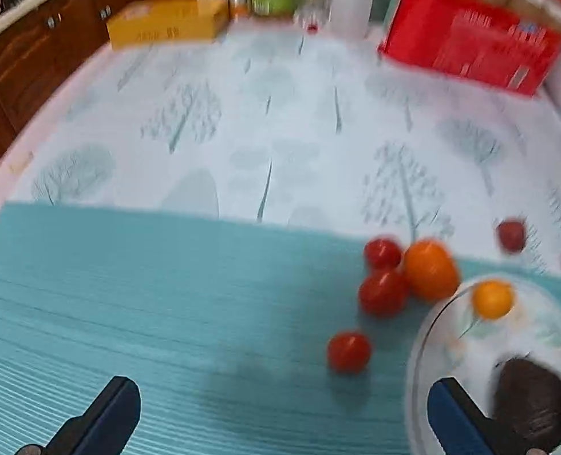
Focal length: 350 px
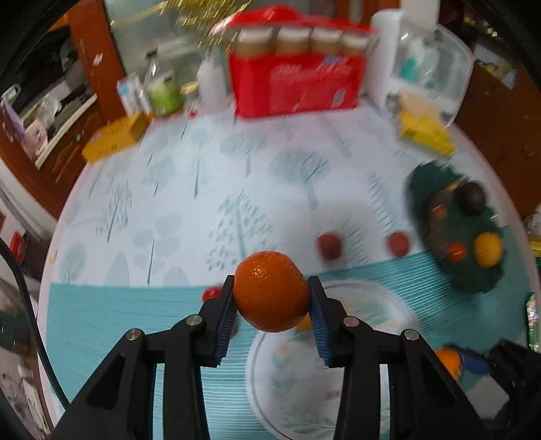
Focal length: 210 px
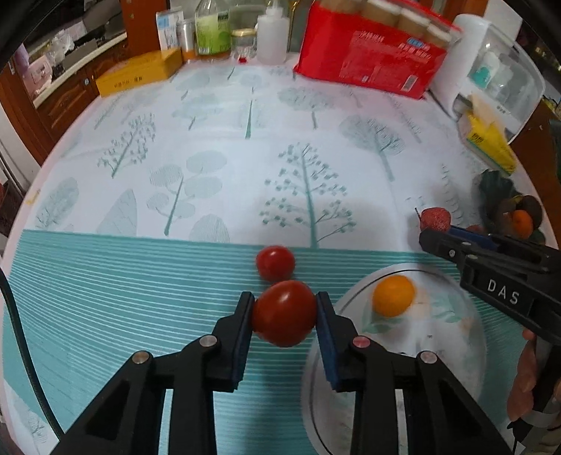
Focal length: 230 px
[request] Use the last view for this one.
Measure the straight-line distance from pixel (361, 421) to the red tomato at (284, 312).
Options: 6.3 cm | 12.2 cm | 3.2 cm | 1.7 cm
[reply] 6.3 cm
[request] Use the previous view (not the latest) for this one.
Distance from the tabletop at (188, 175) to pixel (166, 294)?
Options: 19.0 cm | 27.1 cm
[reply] 19.0 cm
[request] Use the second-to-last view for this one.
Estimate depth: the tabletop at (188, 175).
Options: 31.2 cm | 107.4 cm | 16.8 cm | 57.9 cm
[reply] 31.2 cm
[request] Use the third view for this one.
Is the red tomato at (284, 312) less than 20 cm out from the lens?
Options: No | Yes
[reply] Yes
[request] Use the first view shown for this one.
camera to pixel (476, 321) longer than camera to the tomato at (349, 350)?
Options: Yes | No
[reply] Yes
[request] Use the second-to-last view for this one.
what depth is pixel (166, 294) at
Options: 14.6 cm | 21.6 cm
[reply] 21.6 cm
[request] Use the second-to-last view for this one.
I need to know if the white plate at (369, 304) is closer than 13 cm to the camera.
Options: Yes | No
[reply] No
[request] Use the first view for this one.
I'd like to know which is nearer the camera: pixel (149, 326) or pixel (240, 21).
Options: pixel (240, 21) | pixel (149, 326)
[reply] pixel (149, 326)
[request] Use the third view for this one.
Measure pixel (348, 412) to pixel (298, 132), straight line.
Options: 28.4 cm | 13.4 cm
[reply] 28.4 cm
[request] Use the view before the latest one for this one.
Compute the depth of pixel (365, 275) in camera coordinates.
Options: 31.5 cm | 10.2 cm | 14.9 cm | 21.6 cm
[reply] 21.6 cm
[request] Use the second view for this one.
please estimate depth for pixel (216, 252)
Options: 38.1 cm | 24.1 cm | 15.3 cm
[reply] 24.1 cm
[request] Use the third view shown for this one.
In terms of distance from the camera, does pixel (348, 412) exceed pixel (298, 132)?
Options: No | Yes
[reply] No
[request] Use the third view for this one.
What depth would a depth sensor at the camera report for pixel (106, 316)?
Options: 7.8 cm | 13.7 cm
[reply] 13.7 cm
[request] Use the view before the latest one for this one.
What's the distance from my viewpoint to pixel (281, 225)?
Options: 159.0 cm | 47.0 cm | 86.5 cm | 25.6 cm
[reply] 25.6 cm
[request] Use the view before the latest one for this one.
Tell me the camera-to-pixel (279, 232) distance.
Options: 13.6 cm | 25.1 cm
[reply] 25.1 cm
